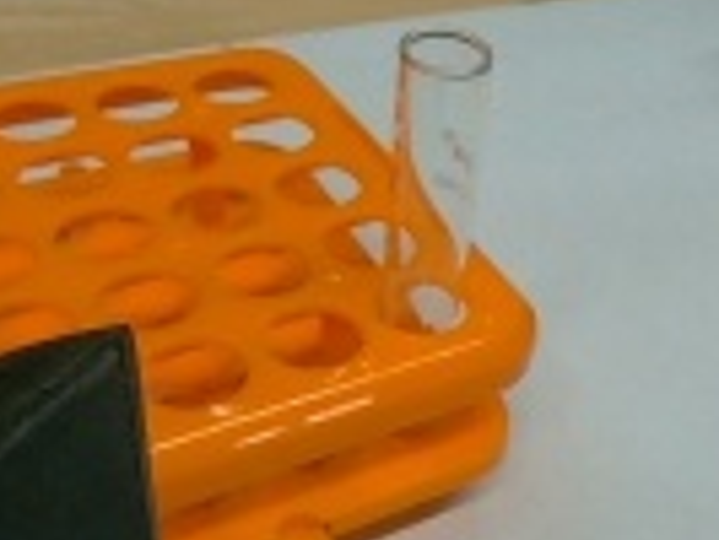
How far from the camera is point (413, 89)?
0.200 metres

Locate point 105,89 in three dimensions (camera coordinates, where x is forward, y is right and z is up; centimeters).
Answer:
(28.7, -5.5, 4.1)

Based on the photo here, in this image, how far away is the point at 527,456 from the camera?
26.4cm

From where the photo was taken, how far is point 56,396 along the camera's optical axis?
8.1 cm

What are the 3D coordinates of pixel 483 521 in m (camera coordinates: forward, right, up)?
(0.250, 0.027, -0.054)

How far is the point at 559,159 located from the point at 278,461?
0.183 m

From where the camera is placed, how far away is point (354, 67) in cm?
40.1

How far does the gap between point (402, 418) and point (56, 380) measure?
14.3 centimetres

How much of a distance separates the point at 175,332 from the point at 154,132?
6.7cm

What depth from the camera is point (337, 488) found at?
0.227m

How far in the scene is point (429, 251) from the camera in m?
0.220

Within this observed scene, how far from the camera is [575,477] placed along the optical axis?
0.259m

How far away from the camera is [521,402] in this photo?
0.279 metres

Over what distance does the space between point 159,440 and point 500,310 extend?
69mm

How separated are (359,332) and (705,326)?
12.0 cm

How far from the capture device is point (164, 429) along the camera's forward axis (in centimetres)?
20.4

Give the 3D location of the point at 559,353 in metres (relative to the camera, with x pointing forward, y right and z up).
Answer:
(0.292, 0.050, -0.021)

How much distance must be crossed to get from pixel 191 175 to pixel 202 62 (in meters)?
0.044
